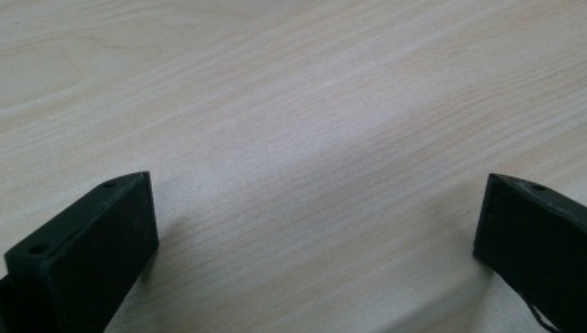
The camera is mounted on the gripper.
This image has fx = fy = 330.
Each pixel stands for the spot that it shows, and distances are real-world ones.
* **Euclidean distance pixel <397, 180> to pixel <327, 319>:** 5 centimeters.
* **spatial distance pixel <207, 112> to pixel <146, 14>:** 6 centimeters.
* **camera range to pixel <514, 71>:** 13 centimeters.
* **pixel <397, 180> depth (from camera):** 11 centimeters.
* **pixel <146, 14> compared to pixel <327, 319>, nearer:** Pixel <327, 319>.
